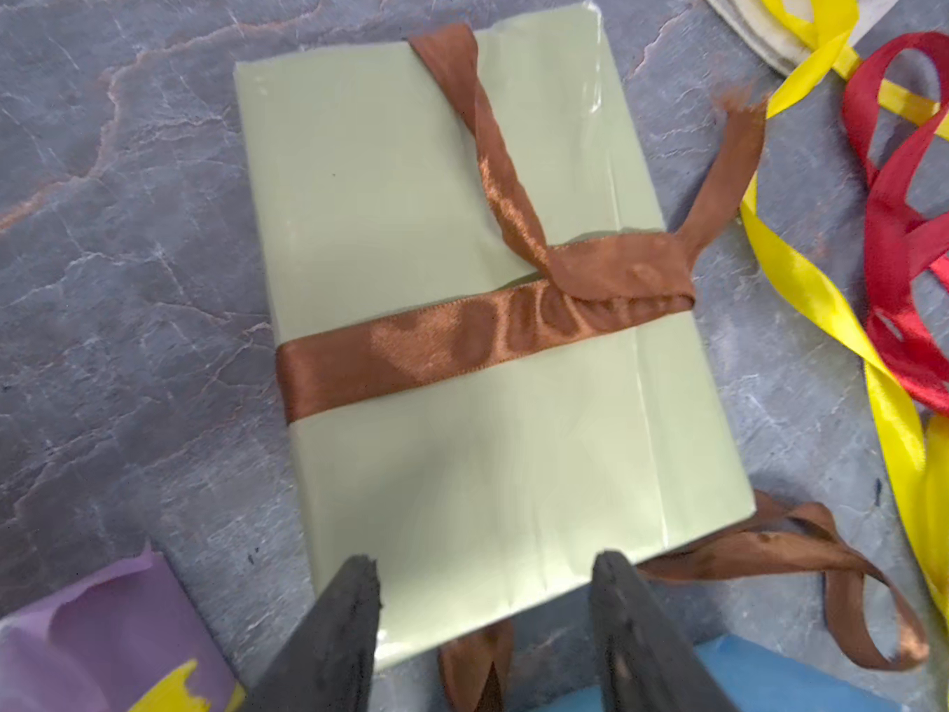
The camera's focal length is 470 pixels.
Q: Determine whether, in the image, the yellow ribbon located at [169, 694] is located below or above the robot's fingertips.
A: Below
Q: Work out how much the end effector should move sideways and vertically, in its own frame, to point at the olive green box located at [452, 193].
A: Left 0.3 in, then up 2.1 in
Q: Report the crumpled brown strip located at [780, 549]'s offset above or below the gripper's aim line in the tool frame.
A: Down 3.5 in
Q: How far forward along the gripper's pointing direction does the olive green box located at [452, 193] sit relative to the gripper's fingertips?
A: 3.5 in
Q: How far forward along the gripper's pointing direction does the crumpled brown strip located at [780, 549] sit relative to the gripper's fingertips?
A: 3.1 in
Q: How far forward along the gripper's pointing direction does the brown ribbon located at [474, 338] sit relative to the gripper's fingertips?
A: 2.5 in
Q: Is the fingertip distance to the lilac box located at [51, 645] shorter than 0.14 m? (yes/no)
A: Yes
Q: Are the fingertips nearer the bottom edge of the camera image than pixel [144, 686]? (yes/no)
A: No
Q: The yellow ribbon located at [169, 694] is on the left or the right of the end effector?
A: Left
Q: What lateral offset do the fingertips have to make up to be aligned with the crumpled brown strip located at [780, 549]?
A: Right 5.3 in
